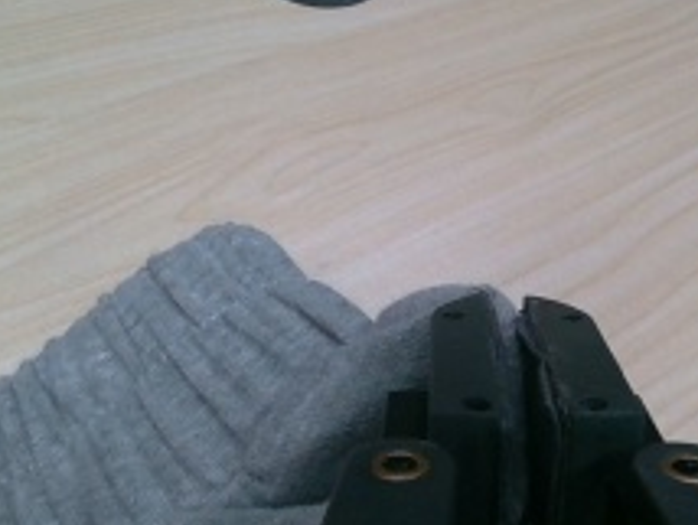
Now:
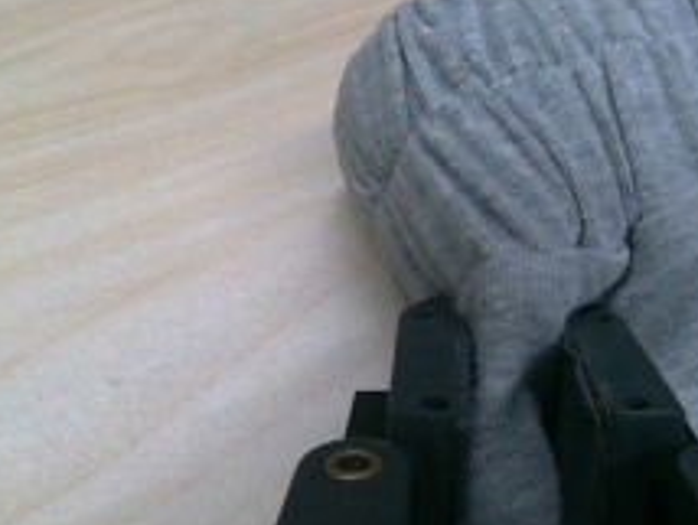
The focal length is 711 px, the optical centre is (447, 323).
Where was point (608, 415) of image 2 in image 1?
on the gripper
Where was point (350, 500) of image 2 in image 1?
on the gripper
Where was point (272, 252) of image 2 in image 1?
out of view
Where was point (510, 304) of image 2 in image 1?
moved
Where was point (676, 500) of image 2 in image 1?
on the gripper
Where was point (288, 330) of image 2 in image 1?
out of view
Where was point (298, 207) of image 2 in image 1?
out of view
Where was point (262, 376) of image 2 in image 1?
out of view
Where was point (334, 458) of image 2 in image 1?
on the gripper
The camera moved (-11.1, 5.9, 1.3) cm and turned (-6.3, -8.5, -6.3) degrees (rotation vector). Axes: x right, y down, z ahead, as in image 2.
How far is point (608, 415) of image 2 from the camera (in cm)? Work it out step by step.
Same point in image 1: it moves with the camera, so can't triangulate
Estimated depth ≈ 7.6 cm
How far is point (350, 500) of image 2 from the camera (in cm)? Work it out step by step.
Same point in image 1: it moves with the camera, so can't triangulate
Estimated depth ≈ 6.7 cm
